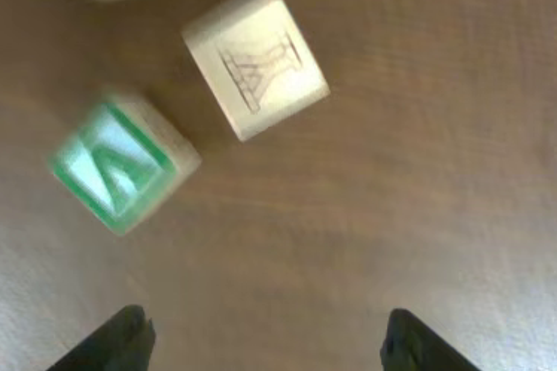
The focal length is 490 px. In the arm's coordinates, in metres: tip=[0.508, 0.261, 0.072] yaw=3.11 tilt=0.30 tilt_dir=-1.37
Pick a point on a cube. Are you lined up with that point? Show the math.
Cube: at (246, 43)
Spot straight below the gripper: (280, 221)
Offset right in the image ~ -0.010 m
Offset up in the image ~ 0.060 m
Image right, in the arm's axes = (cos(yaw), sin(yaw)) = (cos(3.11), sin(3.11)) = (-1.000, 0.032)
Image up, in the arm's axes = (-sin(yaw), cos(yaw)) = (-0.032, -1.000)
Move = offset right * image right + offset up * image up = -0.010 * (-1.000, 0.032) + 0.060 * (-0.032, -1.000) = (0.008, -0.060) m
Goal = tip + move = (0.508, 0.261) + (0.008, -0.060) = (0.516, 0.201) m
Distance to move = sqrt(0.008**2 + (-0.060)**2) = 0.061 m
Lined up (within 0.02 m)? 0.061 >= 0.02, so no
